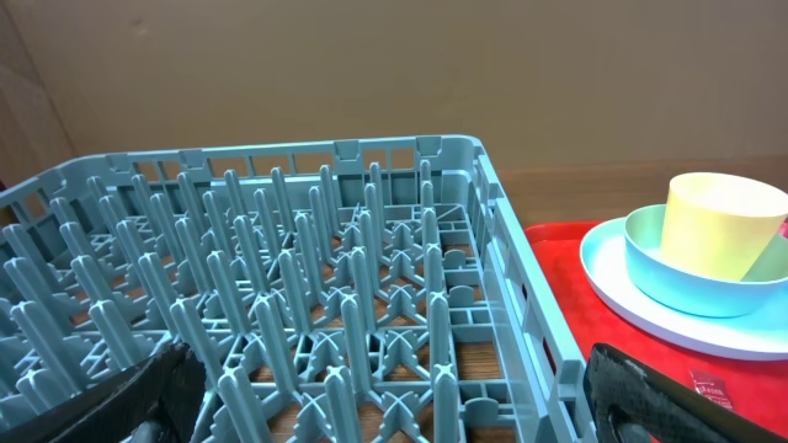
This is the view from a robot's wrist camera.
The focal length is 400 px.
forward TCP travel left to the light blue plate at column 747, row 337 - 15.7 centimetres
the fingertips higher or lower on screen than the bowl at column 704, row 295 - lower
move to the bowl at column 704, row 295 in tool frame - right: 23.5 centimetres, then down: 10.9 centimetres, then forward: 17.4 centimetres
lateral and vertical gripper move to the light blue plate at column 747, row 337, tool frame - right: 26.4 centimetres, then down: 13.4 centimetres
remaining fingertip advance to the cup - 19.3 centimetres
